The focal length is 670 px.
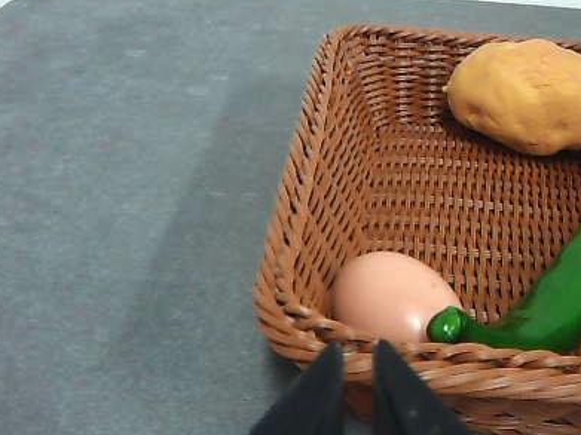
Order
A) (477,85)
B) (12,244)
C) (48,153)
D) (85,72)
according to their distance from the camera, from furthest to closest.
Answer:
(85,72) > (48,153) > (477,85) > (12,244)

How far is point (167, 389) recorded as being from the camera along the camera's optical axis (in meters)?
0.265

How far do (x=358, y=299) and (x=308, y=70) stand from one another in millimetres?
314

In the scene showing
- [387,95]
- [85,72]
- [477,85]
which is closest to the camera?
[477,85]

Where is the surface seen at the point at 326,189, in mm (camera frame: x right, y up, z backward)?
(16, 13, -298)

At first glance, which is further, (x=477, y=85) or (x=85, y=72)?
(x=85, y=72)

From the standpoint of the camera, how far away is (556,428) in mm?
229

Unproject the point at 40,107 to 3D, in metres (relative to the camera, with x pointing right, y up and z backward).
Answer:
(-0.159, 0.071, -0.453)

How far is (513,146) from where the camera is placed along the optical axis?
385 mm

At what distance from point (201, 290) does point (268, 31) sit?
1.117 ft

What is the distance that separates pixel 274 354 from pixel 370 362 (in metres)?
0.089

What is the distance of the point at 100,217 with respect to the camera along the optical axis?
0.355 m

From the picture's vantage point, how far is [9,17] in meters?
0.587

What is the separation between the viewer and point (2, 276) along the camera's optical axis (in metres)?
0.316

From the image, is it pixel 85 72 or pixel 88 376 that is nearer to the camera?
pixel 88 376

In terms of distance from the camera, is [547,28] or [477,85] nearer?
[477,85]

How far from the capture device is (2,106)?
1.478ft

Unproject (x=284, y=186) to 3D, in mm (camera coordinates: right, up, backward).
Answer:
(-2, 13, -273)

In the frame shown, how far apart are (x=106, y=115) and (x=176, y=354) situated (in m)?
0.219

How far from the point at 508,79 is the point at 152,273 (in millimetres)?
215

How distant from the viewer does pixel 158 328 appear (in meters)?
0.291

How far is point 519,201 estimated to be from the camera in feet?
1.182

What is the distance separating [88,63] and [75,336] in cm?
28.5
